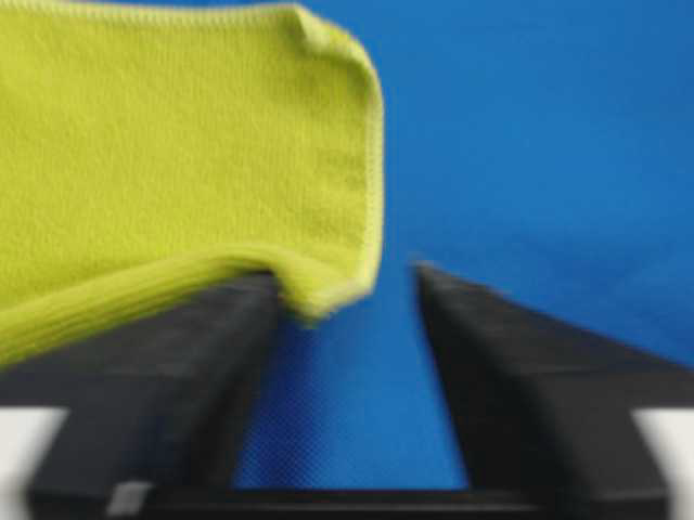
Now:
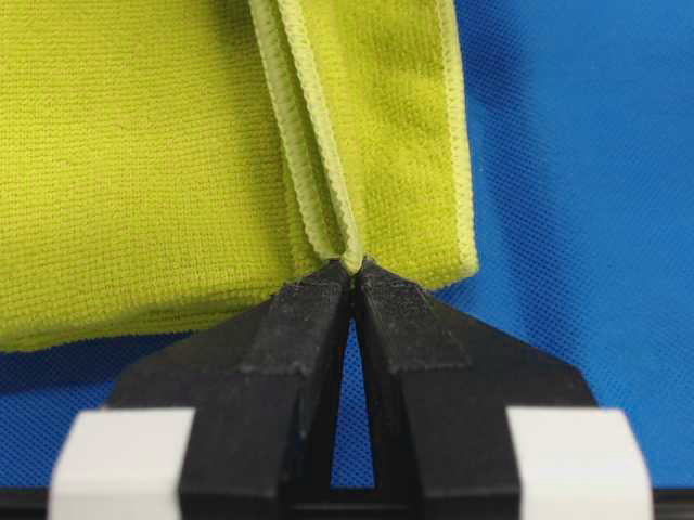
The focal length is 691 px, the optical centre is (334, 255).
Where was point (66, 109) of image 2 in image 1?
out of view
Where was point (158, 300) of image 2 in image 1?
out of view
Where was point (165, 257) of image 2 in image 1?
out of view
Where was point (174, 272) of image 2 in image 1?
out of view
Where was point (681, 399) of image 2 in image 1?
out of view
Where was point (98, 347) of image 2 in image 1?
out of view
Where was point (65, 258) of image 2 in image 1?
out of view
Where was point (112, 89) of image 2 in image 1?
out of view
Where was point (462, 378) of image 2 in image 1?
on the gripper
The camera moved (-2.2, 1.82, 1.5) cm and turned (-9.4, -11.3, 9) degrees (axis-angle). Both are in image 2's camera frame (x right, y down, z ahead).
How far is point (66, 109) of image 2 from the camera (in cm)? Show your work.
Match in image 1: out of view, so can't triangulate
Depth by eye ≈ 17.6 cm
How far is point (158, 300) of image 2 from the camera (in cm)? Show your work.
Match in image 1: out of view, so can't triangulate
Depth by eye ≈ 16.9 cm
